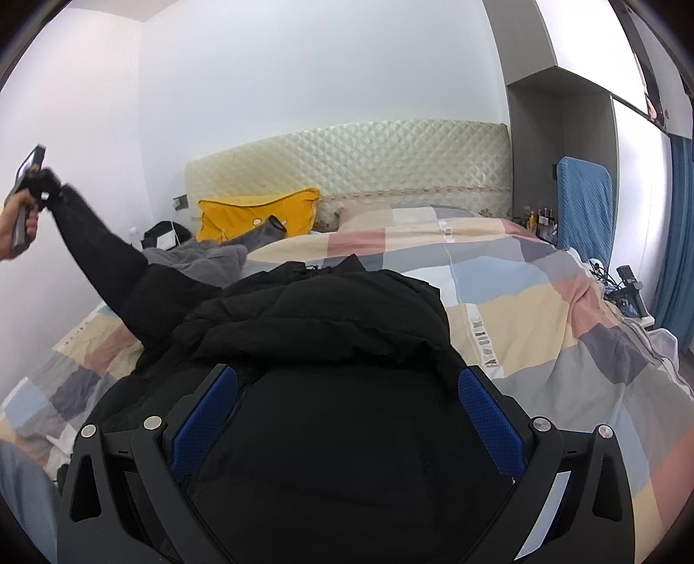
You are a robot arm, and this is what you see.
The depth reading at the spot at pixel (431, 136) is 104.1 centimetres.
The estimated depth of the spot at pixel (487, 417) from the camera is 7.8 centimetres.
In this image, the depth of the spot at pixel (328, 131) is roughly 110.2 centimetres.
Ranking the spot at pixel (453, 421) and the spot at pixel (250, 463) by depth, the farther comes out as the spot at pixel (453, 421).
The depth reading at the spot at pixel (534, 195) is 108.2 centimetres.
